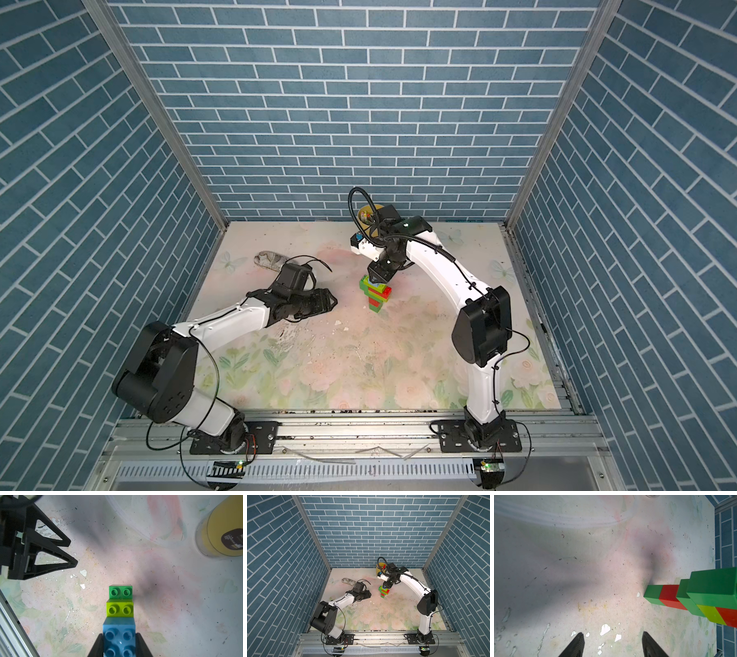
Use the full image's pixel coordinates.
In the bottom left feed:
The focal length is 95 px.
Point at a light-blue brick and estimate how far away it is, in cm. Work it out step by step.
Location: (118, 643)
Opposite edges: (103, 638), (135, 638)
Size in pixels = 135 - 103 = 32 px
True size: about 2.9 cm
Depth = focal length * true size / size in pixels = 95 * 2.9 / 32 = 8.6 cm
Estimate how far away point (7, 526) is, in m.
0.10
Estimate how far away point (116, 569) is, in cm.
26.1
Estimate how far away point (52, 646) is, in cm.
28.4
